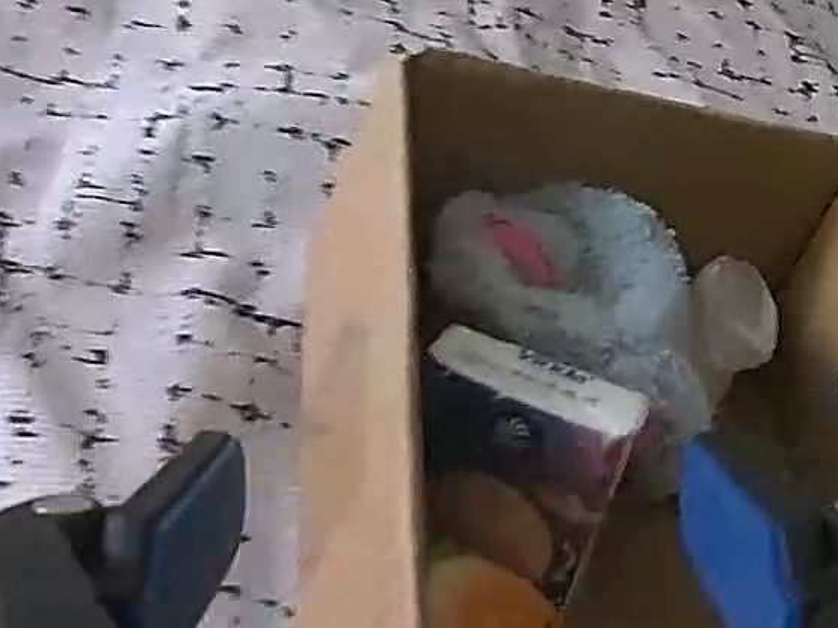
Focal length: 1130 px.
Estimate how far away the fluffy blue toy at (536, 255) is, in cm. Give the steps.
Actual span ≈ 8.0 cm
Endpoints: (443, 205), (693, 339)
Apparent span = √((693 − 443)² + (339 − 205)²) = 284 px
Distance from the camera = focal length × actual span ÷ apparent span = 1130 × 8.0 ÷ 284 = 31.8 cm
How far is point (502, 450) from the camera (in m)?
0.262
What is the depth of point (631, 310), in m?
0.294
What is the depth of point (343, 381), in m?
0.279
